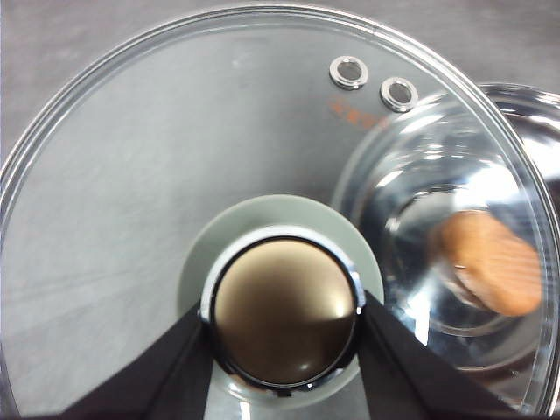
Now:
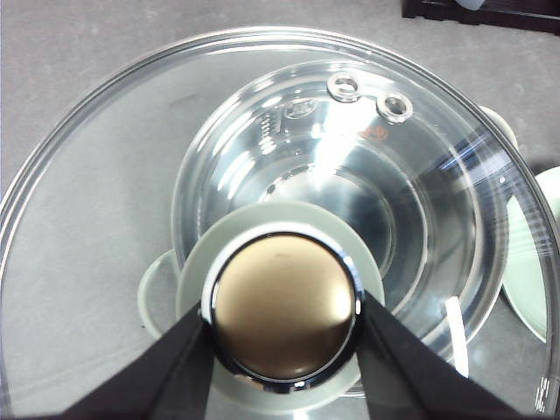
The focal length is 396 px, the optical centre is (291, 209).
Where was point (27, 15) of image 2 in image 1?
out of view
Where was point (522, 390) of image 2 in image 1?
out of view
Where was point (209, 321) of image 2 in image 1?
on the gripper
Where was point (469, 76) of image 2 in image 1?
out of view
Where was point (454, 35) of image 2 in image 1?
out of view
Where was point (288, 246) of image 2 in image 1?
moved
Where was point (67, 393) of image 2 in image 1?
hidden
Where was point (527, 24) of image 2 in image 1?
out of view
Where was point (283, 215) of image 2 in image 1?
moved
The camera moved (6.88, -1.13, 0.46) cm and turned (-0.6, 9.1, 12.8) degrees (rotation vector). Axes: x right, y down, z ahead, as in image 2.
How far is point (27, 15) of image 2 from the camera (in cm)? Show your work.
Same point in image 1: out of view, so can't triangulate
Estimated depth ≈ 46.3 cm
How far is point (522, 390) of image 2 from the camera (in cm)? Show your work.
Same point in image 1: out of view, so can't triangulate
Estimated depth ≈ 40.3 cm
